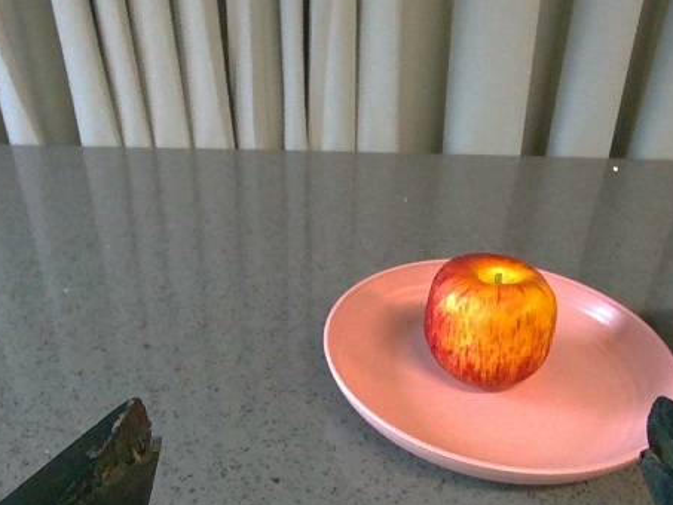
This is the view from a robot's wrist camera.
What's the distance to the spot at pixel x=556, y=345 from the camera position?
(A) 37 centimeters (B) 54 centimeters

A

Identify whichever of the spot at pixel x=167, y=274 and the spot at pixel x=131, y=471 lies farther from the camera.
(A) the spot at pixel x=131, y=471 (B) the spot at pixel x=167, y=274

B

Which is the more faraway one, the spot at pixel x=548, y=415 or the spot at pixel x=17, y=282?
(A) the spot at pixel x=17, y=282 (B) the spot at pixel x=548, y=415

A

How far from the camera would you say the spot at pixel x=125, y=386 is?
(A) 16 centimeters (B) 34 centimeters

B

